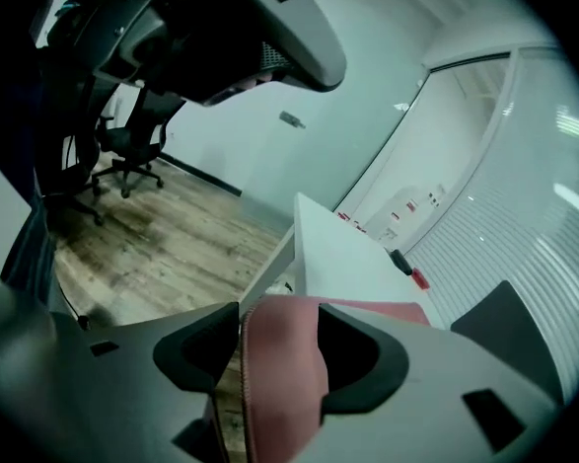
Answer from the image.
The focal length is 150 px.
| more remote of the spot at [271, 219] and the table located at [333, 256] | spot at [271, 219] |
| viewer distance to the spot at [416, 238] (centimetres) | 60.3 |
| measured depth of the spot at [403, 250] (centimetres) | 64.4 |
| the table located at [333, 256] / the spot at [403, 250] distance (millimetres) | 632 |
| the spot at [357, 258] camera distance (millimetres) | 302 |
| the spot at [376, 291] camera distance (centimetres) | 24.1 |
